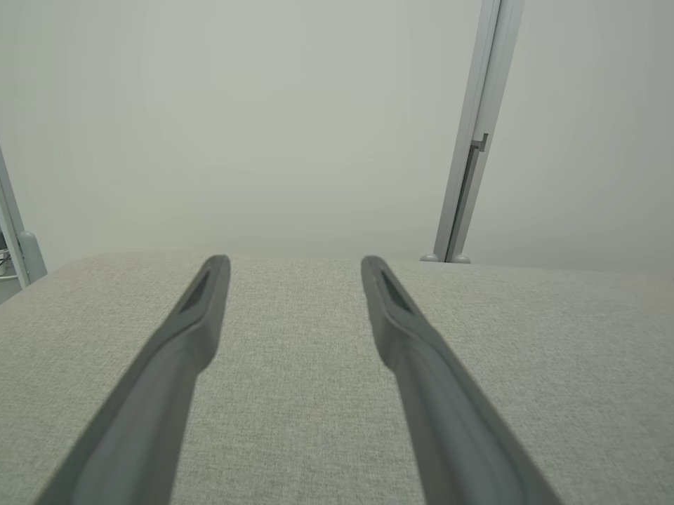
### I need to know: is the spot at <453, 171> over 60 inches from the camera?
No

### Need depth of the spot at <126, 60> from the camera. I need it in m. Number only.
0.62

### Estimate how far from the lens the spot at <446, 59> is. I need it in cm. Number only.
63

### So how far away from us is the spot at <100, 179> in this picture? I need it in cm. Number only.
73

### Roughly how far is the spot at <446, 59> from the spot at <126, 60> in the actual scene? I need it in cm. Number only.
61

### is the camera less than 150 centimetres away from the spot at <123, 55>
Yes

